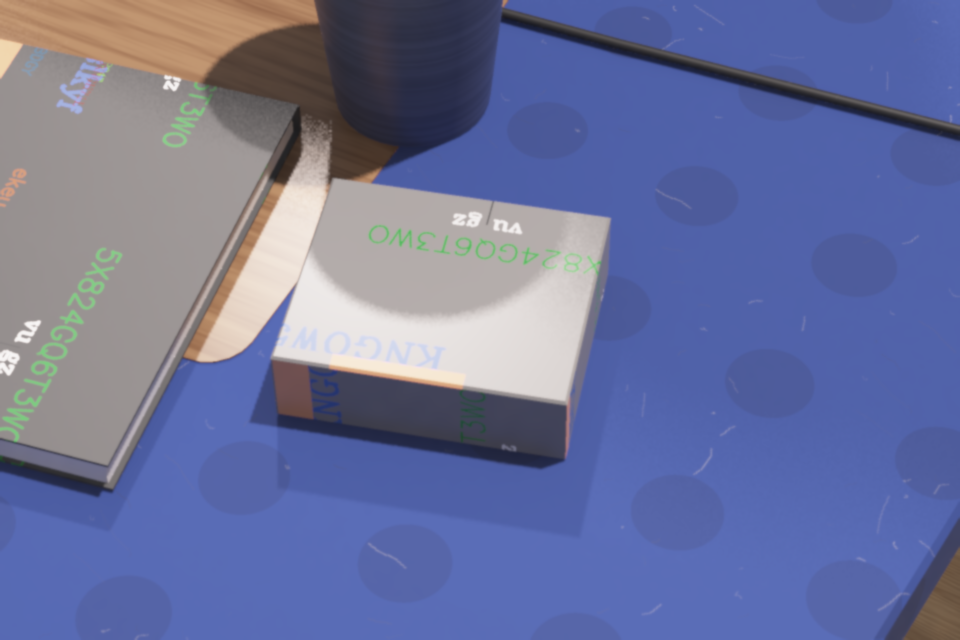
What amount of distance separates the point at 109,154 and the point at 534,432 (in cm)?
17.0

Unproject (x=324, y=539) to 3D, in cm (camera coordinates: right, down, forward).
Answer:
(-4.3, 6.1, 63.7)

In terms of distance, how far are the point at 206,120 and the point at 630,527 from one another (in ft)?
0.645

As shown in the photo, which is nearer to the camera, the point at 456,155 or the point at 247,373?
the point at 247,373

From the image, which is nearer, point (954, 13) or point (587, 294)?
point (587, 294)

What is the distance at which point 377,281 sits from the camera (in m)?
0.664

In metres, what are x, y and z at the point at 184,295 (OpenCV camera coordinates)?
(-0.087, -0.007, 0.679)

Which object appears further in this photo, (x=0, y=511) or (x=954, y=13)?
(x=954, y=13)

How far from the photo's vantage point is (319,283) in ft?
2.177

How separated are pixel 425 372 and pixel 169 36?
19.0cm

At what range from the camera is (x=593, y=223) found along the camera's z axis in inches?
26.69

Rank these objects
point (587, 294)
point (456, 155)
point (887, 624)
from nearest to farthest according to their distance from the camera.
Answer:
1. point (887, 624)
2. point (587, 294)
3. point (456, 155)

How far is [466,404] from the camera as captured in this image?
2.111 ft

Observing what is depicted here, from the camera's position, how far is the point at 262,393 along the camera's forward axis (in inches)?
26.40

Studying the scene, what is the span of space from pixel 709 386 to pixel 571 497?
57mm

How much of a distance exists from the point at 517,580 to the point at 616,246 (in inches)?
5.00

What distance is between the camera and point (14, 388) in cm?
65.6

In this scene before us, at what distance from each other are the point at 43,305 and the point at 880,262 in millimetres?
252

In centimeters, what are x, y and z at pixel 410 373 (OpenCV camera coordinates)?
(-1.9, 1.5, 64.1)

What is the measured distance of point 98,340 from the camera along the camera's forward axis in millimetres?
668

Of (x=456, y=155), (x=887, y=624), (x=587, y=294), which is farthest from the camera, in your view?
(x=456, y=155)

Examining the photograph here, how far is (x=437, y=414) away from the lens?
650mm

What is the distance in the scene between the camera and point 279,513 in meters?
0.643
